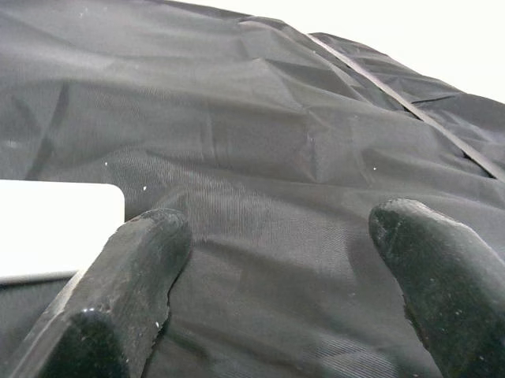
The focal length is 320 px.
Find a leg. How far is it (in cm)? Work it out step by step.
Pixel: (55, 227)
Edge pixels: (62, 183), (62, 278)
Size in pixels = 278 - 183 = 95 px
Physical size ≈ 2.9 cm
Distance = focal length * physical size / size in pixels = 320 * 2.9 / 95 = 9.8 cm
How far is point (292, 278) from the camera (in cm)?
10.4
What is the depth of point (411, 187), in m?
0.163
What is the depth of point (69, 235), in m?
0.092
